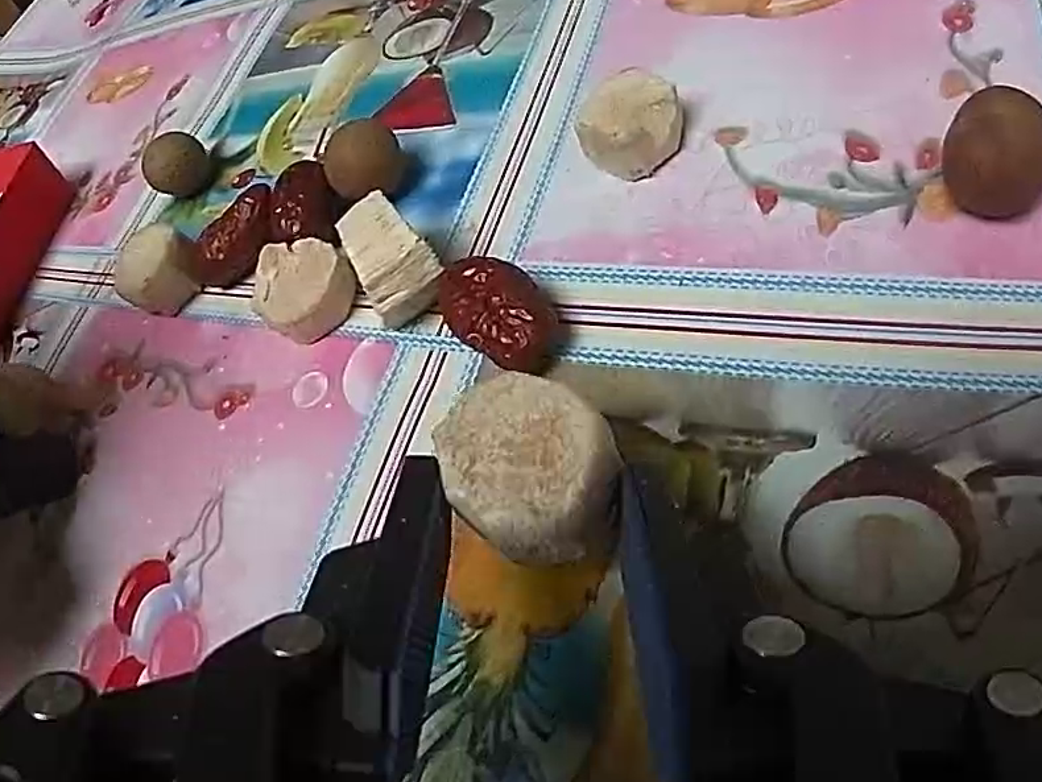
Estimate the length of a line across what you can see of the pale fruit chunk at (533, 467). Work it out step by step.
Physical span ~ 2.5 cm
Opposite edges: (444, 486), (616, 451)
Span in pixels = sqrt((616 - 444)**2 + (486 - 451)**2) = 176 px
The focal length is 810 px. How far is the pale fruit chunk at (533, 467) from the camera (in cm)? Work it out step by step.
Distance from the camera = focal length * physical span / span in pixels = 810 * 2.5 / 176 = 11.5 cm
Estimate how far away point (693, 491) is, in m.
0.139
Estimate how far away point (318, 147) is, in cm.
24.5
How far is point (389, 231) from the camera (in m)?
0.170
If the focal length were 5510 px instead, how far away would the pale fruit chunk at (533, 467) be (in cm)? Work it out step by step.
Distance from the camera = focal length * physical span / span in pixels = 5510 * 2.5 / 176 = 78.3 cm
